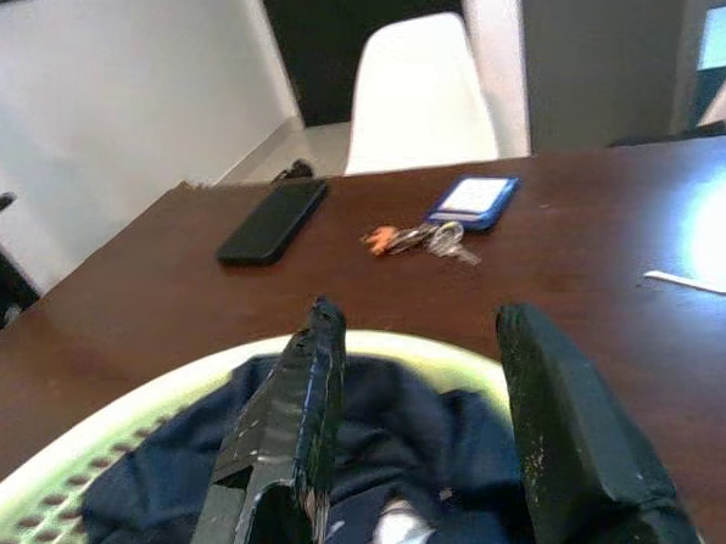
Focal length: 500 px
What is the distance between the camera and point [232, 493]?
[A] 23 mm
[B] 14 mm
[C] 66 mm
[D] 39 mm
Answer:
[C] 66 mm
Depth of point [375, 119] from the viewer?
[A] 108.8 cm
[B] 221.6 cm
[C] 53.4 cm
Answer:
[A] 108.8 cm
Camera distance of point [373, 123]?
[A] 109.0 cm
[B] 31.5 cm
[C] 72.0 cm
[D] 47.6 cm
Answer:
[A] 109.0 cm
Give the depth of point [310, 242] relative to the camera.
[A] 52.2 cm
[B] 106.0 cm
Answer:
[A] 52.2 cm
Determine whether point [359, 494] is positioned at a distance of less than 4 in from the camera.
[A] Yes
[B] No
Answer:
[B] No
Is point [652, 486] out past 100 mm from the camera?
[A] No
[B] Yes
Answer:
[A] No
